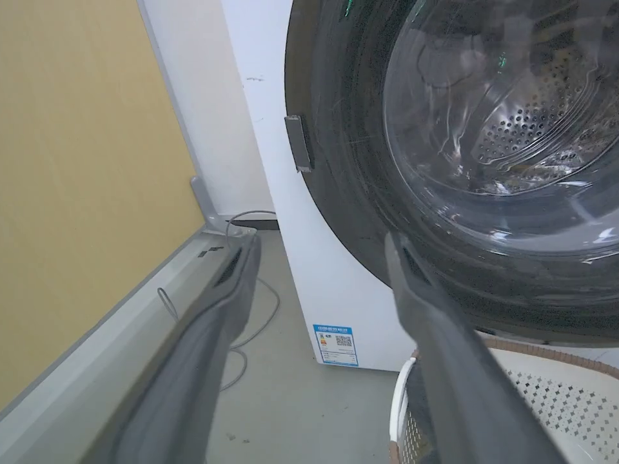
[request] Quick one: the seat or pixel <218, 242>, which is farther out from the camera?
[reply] seat not visible
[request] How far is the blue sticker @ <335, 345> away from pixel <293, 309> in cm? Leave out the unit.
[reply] 25.7
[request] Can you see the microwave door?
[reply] nope
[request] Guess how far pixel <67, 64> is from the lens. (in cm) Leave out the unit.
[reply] 67.3
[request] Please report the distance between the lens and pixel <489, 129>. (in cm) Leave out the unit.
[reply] 35.0
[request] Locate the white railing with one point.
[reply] not visible
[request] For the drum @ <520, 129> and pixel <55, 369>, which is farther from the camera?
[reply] pixel <55, 369>
